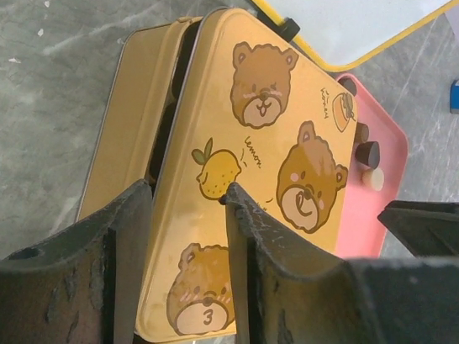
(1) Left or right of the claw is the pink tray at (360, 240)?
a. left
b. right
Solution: b.
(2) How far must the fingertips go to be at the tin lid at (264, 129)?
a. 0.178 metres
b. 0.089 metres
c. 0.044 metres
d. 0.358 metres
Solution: b.
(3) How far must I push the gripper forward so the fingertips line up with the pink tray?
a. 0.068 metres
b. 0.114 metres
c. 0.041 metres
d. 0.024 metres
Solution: b.
